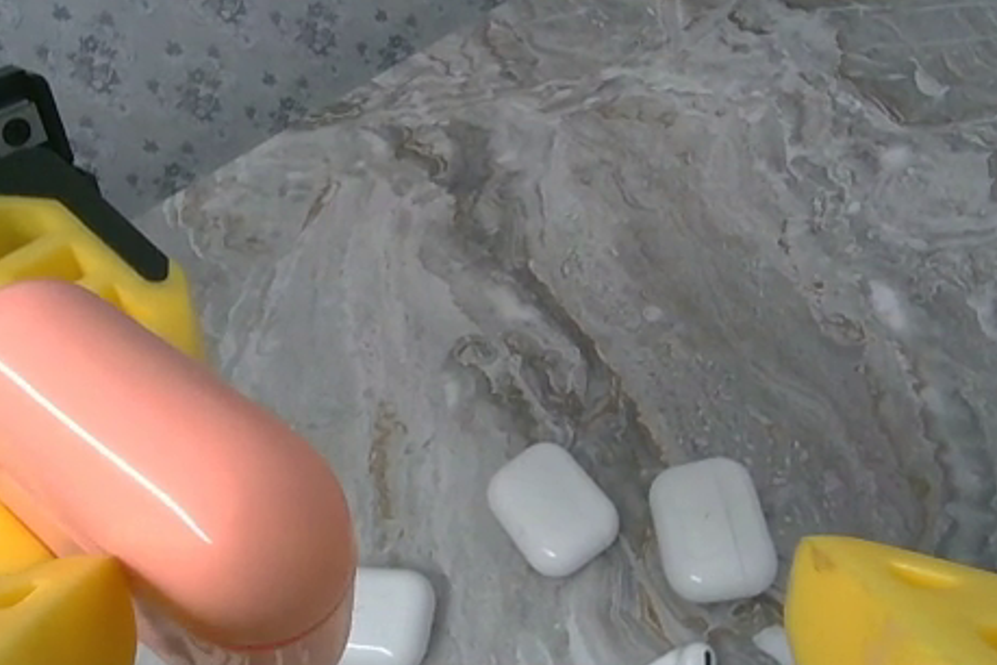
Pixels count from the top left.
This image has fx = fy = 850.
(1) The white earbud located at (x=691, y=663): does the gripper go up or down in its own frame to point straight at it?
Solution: Down.
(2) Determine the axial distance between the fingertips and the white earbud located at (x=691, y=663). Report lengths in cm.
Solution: 15.3 cm.
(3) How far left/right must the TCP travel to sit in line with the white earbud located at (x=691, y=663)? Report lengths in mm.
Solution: 90 mm right.
